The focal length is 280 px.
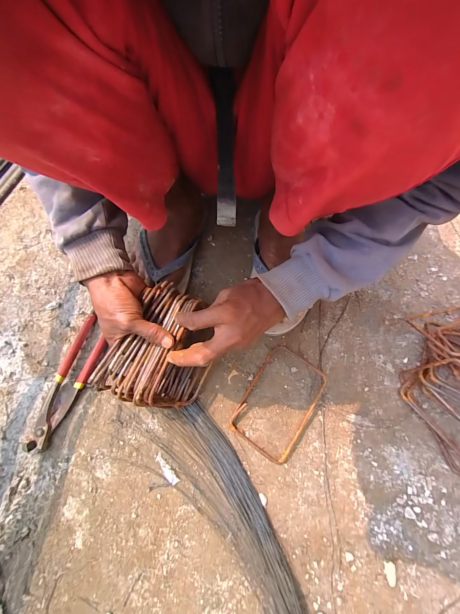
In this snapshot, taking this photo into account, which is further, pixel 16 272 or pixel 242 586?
pixel 16 272

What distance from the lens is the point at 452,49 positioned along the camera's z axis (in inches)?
3.57

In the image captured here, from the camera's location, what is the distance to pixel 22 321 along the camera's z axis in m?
0.463

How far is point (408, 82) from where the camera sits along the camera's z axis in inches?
4.03

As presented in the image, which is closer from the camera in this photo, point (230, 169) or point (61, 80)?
point (61, 80)

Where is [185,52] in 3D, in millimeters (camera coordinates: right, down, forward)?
(-35, -200, 217)

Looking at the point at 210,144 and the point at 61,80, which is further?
the point at 210,144

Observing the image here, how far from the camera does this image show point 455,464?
384 millimetres

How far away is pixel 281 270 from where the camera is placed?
33.0cm

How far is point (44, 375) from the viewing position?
0.445 meters

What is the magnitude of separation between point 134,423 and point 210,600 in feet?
0.773

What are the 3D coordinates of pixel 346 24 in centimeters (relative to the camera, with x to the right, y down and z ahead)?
(4.4, -10.7, 10.5)

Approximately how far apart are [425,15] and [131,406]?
1.537 ft

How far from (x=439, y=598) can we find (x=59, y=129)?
605 mm

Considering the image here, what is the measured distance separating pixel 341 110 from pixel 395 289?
0.430 meters

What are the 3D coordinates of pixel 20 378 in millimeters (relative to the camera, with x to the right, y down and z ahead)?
(-331, 112, 437)

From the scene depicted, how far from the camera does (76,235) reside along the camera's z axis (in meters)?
0.330

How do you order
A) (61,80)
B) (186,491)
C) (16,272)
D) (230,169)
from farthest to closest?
1. (16,272)
2. (186,491)
3. (230,169)
4. (61,80)

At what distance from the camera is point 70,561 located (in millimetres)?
361

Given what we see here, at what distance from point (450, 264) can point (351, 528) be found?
459 millimetres

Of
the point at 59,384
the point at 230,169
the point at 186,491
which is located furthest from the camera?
the point at 59,384

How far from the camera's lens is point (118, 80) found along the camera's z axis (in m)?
0.163

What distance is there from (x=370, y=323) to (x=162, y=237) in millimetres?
379
